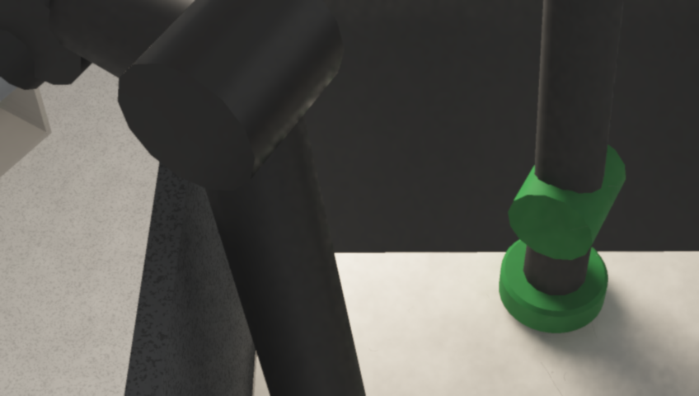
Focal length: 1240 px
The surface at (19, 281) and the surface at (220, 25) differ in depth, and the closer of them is the surface at (220, 25).
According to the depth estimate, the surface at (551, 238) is one hundred twelve centimetres from the camera.
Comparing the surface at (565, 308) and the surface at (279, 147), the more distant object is the surface at (565, 308).
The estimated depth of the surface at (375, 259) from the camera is one hundred twenty-seven centimetres.
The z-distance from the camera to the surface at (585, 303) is one hundred nineteen centimetres.
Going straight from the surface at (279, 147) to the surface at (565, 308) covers fifty-seven centimetres.
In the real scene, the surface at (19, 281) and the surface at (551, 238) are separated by one hundred thirty centimetres, point to point.
